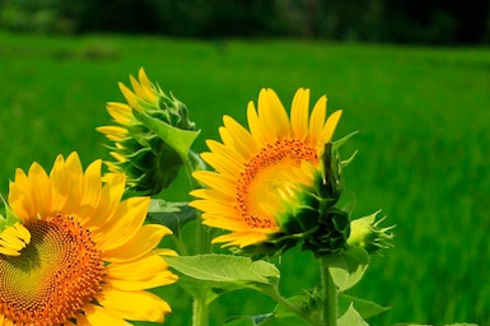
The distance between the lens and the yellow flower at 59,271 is 0.824 m.
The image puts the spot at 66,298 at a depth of 0.815 m.
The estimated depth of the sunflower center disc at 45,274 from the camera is 0.825 m.
